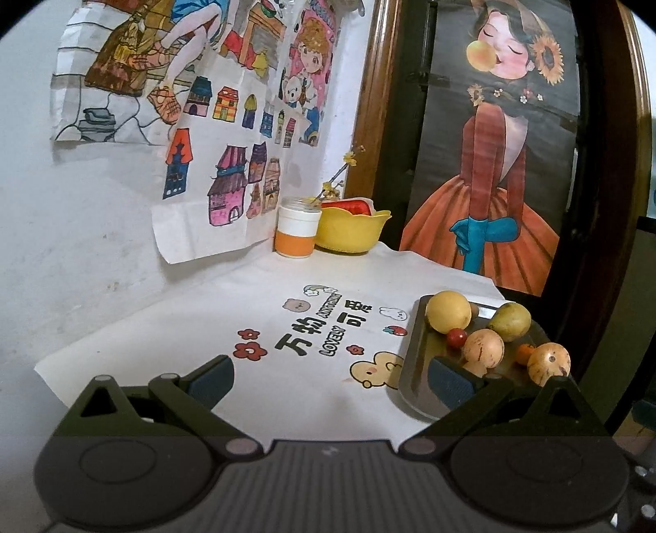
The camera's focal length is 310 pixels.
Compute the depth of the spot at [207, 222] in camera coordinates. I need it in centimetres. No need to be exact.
Around 37 cm
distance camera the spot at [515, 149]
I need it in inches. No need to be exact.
Around 33 in
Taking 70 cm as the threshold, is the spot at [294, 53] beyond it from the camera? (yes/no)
No
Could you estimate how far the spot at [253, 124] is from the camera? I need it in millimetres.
Around 386 mm
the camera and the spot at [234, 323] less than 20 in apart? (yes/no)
Yes
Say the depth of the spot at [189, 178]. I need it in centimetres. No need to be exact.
Around 31 cm
